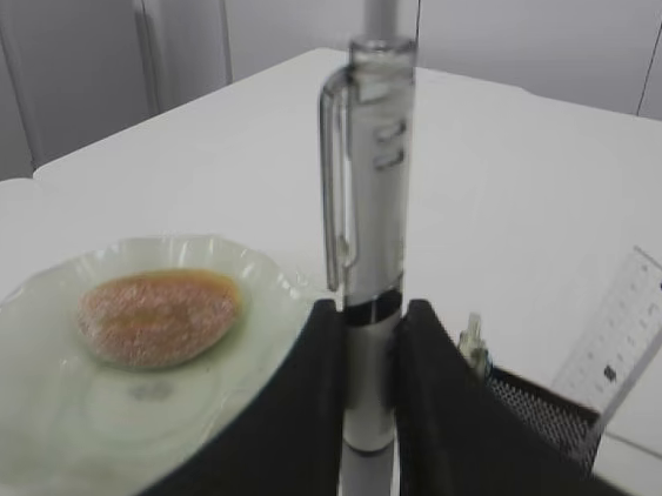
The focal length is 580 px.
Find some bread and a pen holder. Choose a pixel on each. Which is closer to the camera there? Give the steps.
Bread: at (159, 316), depth ≈ 41.8 cm
Pen holder: at (547, 414), depth ≈ 29.3 cm
Depths: 29.3 < 41.8
Closer to the camera: pen holder
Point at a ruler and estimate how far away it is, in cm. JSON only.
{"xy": [626, 335], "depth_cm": 24.9}
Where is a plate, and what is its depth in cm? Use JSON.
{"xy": [66, 359], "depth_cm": 42.6}
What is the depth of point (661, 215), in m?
0.63
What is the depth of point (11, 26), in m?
1.06
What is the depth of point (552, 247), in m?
0.58
